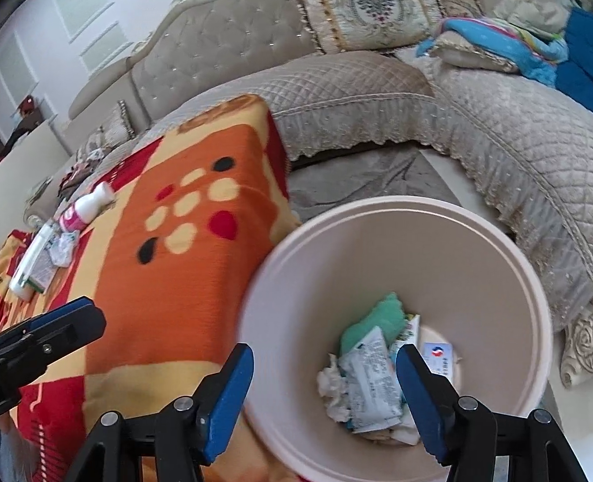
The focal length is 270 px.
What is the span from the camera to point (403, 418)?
0.28 metres

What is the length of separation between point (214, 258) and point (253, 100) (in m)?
0.37

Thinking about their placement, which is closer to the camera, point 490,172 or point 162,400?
point 162,400

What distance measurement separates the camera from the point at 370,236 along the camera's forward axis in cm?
28.9

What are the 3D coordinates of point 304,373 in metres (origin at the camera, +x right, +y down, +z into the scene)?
(0.008, 0.164, 0.310)

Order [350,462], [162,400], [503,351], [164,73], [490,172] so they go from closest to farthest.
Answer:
[162,400], [350,462], [503,351], [490,172], [164,73]

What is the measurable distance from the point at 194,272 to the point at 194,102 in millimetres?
1312

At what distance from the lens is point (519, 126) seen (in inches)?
16.46

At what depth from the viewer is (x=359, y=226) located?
281 mm

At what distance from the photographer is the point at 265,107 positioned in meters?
0.45

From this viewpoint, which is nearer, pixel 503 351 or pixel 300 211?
pixel 503 351

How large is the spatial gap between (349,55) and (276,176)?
0.91 meters

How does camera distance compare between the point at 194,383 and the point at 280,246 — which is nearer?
the point at 194,383

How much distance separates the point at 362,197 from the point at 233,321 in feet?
2.64

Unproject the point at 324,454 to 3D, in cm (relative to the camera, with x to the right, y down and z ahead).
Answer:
(2.0, 17.0, 16.9)

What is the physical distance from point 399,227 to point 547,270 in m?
0.40

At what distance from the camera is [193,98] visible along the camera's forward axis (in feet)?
4.35

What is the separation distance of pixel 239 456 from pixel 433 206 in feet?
0.86

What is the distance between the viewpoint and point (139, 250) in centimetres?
23.3

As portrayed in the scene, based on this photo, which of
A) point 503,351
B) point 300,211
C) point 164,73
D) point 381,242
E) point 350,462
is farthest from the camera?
point 164,73

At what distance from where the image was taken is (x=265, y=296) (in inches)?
9.97

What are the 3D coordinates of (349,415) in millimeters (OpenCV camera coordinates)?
(68, 230, 303)

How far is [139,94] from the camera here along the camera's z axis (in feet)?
4.52
